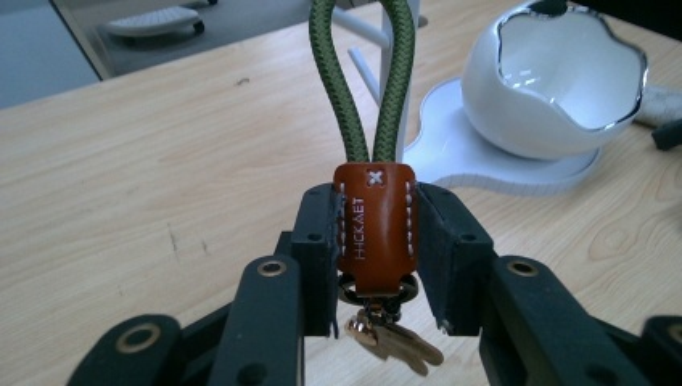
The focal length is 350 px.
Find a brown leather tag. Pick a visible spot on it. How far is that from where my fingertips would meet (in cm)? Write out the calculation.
Where the fingertips would meet: pixel (370, 216), depth ≈ 11.4 cm
Brown leather tag: pixel (375, 187), depth ≈ 9.3 cm
Forward = object depth - fingertip depth = 9.3 - 11.4 = -2.1 cm
Right of the fingertips ≈ 0.0 cm
Down from the fingertips ≈ -0.9 cm
Distance = √(forward² + right² + down²) = √((-2.1)² + 0.0² + (-0.9)²) = 2.3 cm
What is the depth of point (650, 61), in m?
0.425
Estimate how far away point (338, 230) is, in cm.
9.2
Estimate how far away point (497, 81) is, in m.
0.253
